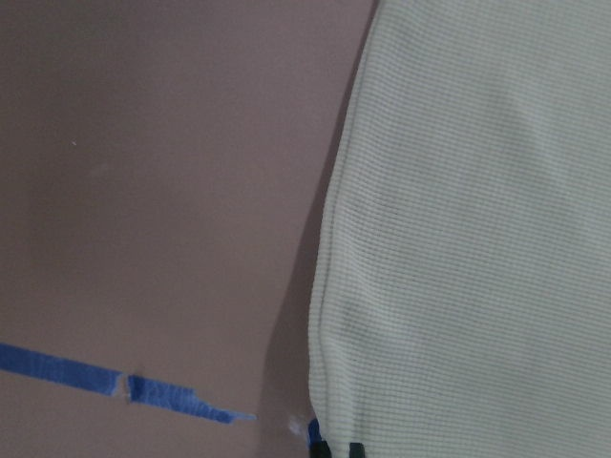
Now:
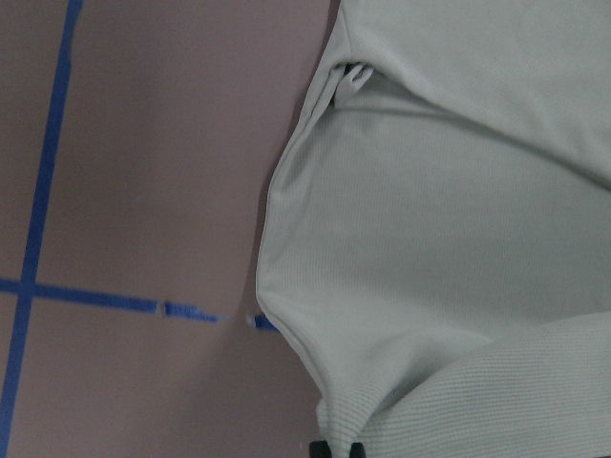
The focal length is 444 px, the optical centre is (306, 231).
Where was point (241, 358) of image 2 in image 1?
out of view
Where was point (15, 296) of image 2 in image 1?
out of view
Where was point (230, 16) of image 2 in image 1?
out of view
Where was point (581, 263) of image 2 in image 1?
out of view
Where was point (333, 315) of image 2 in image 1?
out of view
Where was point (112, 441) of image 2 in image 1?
out of view
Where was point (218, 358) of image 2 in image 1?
out of view
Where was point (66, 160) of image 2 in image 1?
out of view
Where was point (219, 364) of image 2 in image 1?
out of view
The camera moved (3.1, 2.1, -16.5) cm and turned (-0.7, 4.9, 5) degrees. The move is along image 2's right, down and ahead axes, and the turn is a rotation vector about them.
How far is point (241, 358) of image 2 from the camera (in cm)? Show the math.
Match in image 1: out of view, so can't triangulate
Depth by eye ≈ 33.7 cm
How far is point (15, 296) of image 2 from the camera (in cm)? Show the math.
Match in image 1: out of view, so can't triangulate
Depth by eye ≈ 30.8 cm
